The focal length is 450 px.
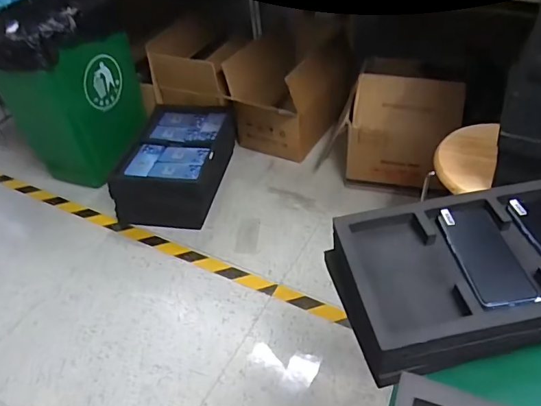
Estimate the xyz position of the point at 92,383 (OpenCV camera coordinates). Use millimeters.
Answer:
(-430, 437, 1116)

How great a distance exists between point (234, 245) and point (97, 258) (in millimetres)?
420

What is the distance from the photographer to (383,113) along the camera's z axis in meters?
1.426

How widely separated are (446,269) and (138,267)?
101.1 centimetres

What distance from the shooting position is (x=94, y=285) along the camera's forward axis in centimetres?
133.4

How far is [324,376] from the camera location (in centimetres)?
110.3

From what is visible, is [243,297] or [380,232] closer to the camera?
[380,232]

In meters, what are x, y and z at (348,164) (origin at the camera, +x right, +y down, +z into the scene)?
(0.270, -0.134, 1.535)

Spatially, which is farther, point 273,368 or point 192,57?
point 192,57

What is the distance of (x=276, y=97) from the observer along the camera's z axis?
1836 millimetres

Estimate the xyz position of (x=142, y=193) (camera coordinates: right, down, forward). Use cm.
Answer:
(-40.4, -3.2, 145.4)

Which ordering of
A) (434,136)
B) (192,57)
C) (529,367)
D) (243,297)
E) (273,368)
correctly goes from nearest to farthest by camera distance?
1. (529,367)
2. (273,368)
3. (243,297)
4. (434,136)
5. (192,57)

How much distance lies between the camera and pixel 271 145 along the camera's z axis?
68.53 inches

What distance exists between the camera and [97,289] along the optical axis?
1.321 metres

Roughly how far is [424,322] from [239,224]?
3.301 feet

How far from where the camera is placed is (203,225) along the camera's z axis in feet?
4.890

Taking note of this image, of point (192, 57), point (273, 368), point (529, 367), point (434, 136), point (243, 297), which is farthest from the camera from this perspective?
point (192, 57)

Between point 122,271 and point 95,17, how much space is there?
31.38 inches

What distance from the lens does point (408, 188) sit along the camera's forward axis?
152.3 cm

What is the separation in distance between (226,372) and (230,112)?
0.984m

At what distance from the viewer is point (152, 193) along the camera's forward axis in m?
1.448

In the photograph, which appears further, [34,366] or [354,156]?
[354,156]

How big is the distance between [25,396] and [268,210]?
85.0 centimetres
